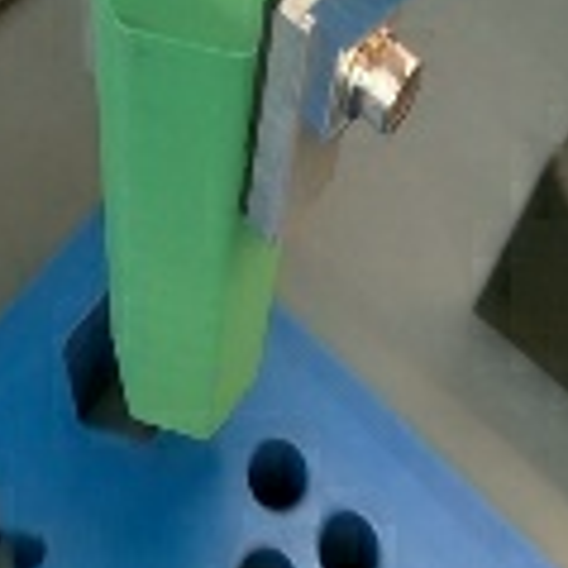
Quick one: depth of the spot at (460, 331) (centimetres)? 32.8
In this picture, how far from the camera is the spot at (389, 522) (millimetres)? 234
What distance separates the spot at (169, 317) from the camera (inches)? 6.4
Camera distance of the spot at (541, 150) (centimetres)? 37.9
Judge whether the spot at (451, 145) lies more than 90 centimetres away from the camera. no
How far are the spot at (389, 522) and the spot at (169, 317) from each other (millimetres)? 102
